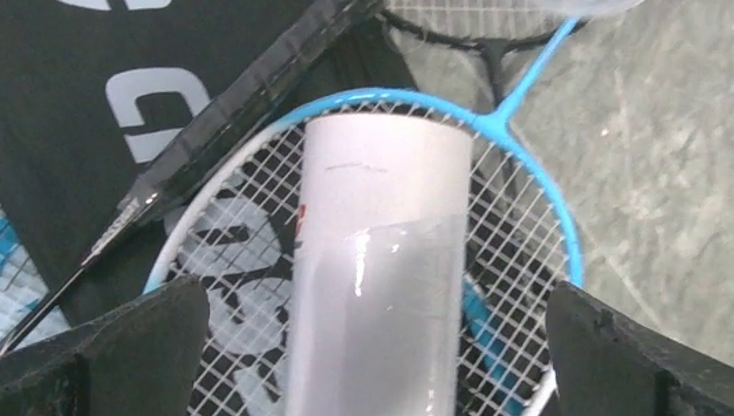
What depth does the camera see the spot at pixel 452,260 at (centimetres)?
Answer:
21.0 cm
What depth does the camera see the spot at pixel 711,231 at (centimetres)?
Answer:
34.8 cm
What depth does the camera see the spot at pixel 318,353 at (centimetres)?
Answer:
20.1 cm
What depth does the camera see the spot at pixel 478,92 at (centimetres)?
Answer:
36.9 cm
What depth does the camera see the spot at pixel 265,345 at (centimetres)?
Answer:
29.2 cm
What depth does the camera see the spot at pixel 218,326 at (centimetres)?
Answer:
29.3 cm
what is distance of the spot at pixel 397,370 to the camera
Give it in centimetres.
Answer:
19.8 cm
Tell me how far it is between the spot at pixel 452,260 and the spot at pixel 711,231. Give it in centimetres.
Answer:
22.6 cm
